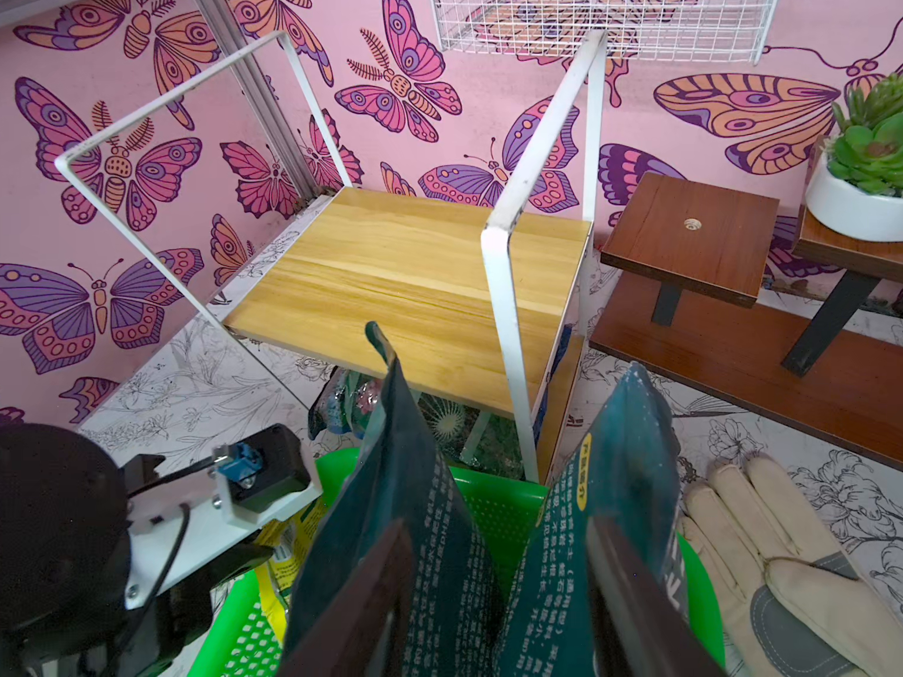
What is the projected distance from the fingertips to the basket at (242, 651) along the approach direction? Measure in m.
0.107 meters.
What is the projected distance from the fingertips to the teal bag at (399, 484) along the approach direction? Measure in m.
0.051 meters.
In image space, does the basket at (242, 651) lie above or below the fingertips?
Below.
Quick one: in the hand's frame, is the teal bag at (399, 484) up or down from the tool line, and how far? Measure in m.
Down by 0.039 meters.
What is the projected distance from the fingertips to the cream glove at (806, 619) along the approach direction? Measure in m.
0.135 meters.
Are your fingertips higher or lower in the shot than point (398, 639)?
Higher.
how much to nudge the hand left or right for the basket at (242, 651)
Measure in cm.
Left by 20.7 centimeters.
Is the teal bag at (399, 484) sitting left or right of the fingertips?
Left.
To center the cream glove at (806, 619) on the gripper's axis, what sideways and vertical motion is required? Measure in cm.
Right by 25.9 centimeters; down by 27.8 centimeters.
